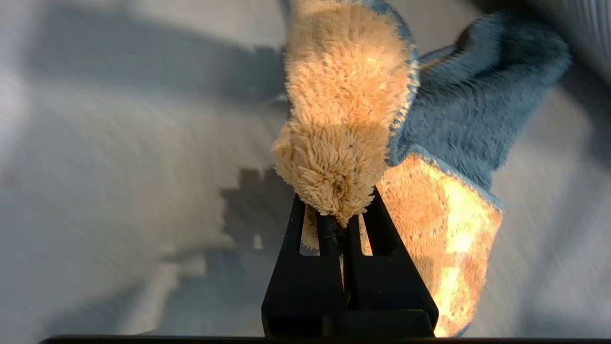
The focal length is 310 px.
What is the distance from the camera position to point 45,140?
16.3 cm

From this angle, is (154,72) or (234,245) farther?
(234,245)

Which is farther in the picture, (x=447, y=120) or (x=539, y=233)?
(x=539, y=233)

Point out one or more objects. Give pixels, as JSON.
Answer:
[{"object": "cloth", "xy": [344, 143]}]

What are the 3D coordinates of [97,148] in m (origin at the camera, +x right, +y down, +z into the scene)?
(-0.110, -0.014, 0.165)

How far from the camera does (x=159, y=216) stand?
181 millimetres

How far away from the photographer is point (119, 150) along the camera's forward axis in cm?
16.6

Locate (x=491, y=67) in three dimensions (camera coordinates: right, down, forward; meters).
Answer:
(0.099, -0.058, 0.166)

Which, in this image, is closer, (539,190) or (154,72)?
(154,72)

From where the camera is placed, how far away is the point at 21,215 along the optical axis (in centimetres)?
17.0

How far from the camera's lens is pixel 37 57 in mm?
157

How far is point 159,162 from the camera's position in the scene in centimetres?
17.2

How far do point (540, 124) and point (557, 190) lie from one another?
0.05m

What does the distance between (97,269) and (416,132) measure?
0.639 ft

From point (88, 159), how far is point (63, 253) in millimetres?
58

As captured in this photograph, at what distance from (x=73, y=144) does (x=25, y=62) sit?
1.79 inches

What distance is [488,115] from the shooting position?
0.17m

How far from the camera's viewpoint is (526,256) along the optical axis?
0.738 ft
